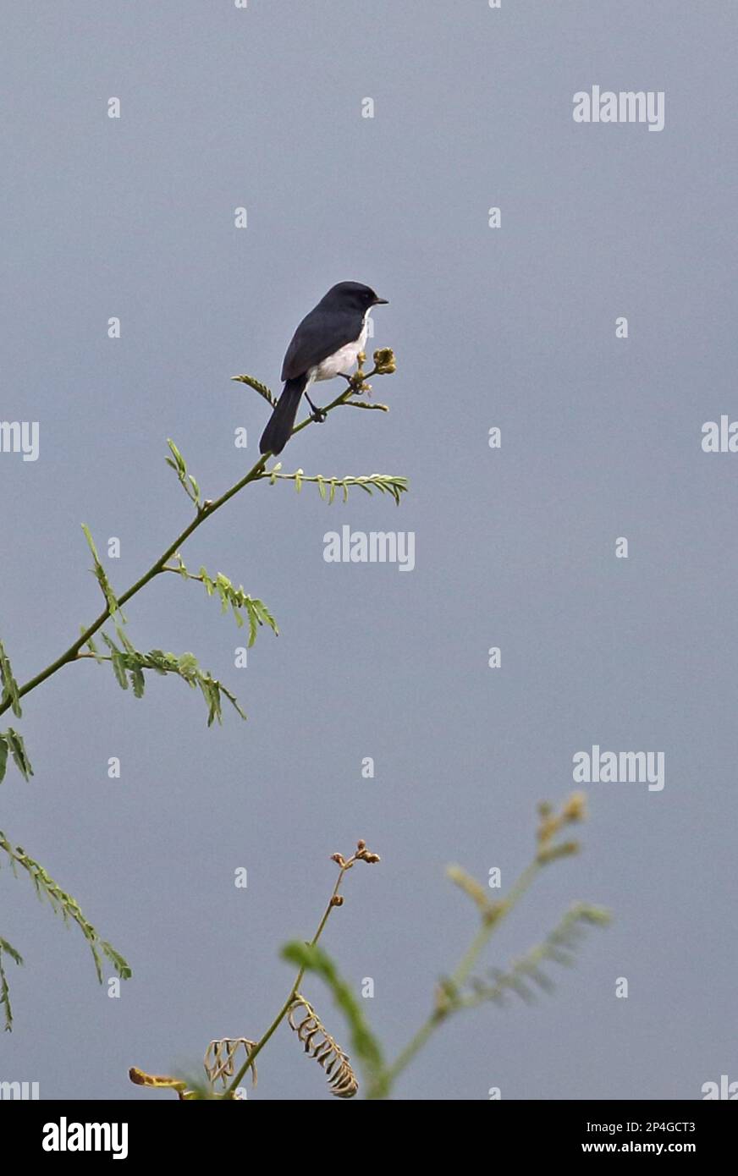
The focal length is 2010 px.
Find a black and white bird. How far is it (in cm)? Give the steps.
Position in the image: (320, 353)
Edges: (261, 452), (361, 285)
Span in the image = sqrt((361 - 261)**2 + (452 - 285)**2) = 195 px
Physical span ~ 13.5 cm
Depth = focal length * physical span / span in the image = 2010 * 13.5 / 195 = 139.2 cm
